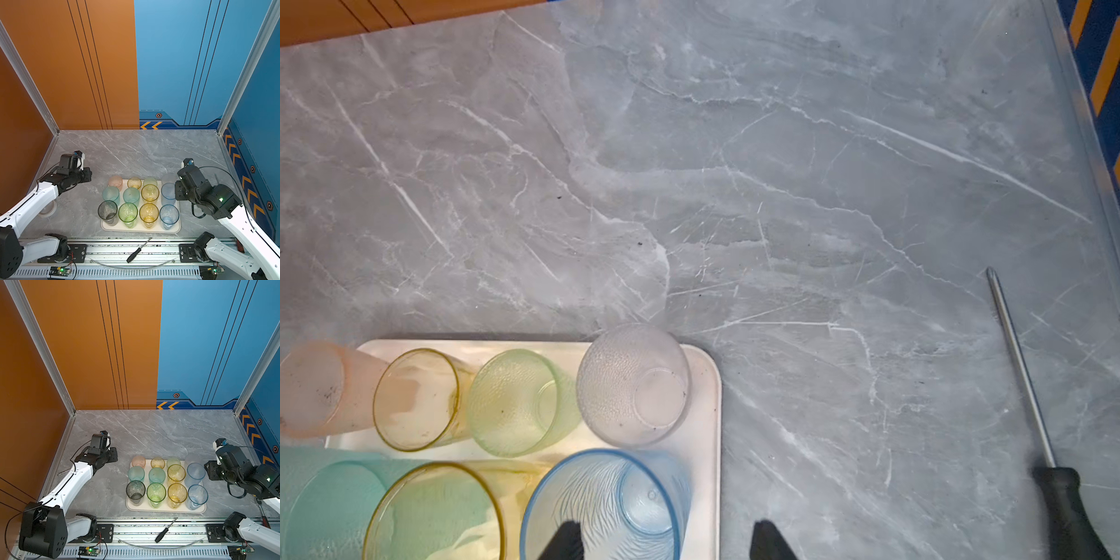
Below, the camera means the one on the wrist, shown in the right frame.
Q: I'm aiming for the long-shafted screwdriver seen at <1079, 552>: left or right from here? Reply in plain English.
A: From what I can see, right.
Q: How much further along its pointing direction must the tool tip go to reach the level of the long-shafted screwdriver seen at <1079, 552>, in inches? Reply in plain English.
A: Around 3.8 inches to go.
Q: Looking through the wrist camera, do I go up or down to face the long-shafted screwdriver seen at <1079, 552> head-on? Reply in plain English.
A: Down, in the image.
